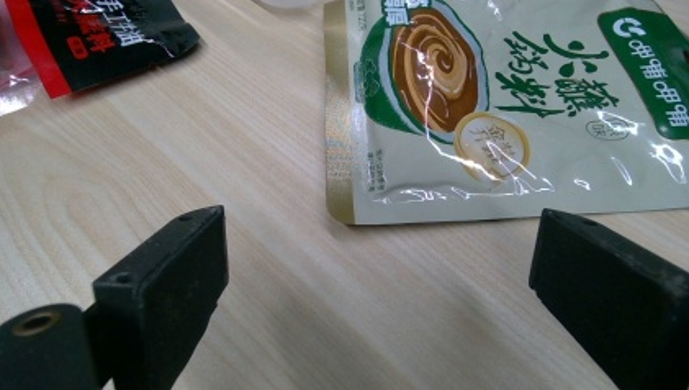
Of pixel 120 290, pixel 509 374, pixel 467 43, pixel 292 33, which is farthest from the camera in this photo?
pixel 292 33

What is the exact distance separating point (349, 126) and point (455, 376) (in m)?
0.094

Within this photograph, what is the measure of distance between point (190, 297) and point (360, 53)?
123mm

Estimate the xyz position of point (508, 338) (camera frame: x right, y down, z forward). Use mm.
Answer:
(51, 45, 111)

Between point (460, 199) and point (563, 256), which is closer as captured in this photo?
point (563, 256)

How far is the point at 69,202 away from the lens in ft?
0.435

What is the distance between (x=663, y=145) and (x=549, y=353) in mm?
99

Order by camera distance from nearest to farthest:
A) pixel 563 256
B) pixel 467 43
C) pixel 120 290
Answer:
pixel 120 290 → pixel 563 256 → pixel 467 43

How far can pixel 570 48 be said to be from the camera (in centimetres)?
16.0

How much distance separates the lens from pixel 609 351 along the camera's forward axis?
68mm

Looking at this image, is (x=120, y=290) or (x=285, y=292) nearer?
(x=120, y=290)

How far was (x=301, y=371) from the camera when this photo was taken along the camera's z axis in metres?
0.106

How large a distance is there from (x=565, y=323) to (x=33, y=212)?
17.4 cm

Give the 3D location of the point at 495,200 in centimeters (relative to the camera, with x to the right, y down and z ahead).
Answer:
(5.6, 0.2, 13.1)

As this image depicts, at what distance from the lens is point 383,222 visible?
0.127 m

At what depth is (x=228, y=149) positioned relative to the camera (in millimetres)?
144

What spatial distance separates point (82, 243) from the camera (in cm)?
12.5

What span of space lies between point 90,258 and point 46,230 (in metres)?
0.022

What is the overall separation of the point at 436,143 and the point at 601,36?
10.3 centimetres

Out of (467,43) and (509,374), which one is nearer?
(509,374)

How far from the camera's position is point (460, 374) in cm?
10.6

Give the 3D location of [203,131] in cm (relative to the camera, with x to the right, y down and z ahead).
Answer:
(-5.9, -2.6, 14.8)

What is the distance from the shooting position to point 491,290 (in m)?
0.118
